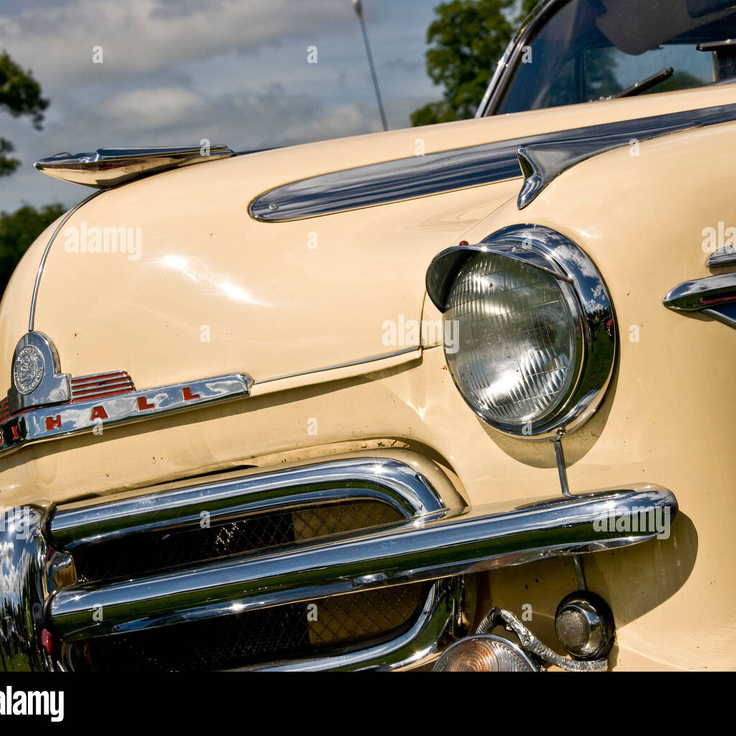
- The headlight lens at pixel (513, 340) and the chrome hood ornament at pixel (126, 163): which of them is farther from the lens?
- The chrome hood ornament
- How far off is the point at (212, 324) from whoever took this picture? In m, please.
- 1.59 meters
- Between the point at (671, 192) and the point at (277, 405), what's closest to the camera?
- The point at (671, 192)
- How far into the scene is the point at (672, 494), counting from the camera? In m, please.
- 1.31 meters
